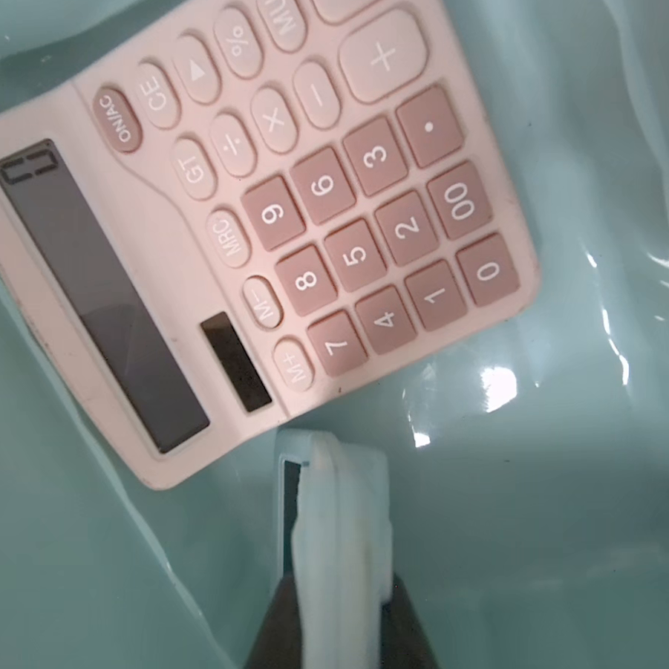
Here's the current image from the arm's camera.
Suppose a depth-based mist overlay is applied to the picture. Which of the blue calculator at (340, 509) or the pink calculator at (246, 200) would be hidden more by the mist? The pink calculator.
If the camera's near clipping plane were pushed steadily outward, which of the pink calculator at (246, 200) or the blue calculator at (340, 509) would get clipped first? The blue calculator.
